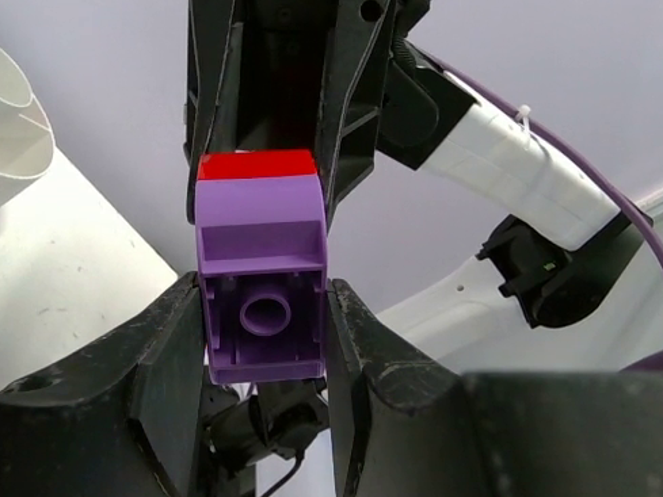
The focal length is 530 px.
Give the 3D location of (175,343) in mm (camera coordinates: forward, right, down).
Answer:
(98, -29, 18)

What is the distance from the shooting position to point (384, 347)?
93mm

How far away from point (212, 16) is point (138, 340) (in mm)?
124

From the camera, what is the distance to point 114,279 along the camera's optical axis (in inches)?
22.25

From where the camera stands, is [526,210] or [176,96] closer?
[526,210]

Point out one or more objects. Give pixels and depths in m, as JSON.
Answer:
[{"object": "purple brick", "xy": [262, 290], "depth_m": 0.136}]

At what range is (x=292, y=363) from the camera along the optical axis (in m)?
0.147

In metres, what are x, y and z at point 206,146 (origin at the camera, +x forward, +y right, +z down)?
(0.161, -0.039, -0.031)

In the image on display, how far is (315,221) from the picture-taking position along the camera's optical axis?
0.131m

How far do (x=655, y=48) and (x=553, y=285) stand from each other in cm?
43.5

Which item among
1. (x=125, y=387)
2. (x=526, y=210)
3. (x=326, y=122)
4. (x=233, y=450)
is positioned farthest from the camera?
(x=233, y=450)

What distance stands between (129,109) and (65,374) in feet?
2.093

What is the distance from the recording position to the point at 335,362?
10.5 cm

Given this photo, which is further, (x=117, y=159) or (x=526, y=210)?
(x=117, y=159)

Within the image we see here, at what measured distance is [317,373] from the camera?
0.152 m

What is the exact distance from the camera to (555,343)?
32.44 inches

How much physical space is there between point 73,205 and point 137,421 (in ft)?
1.838

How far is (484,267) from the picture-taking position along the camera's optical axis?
1.621 ft
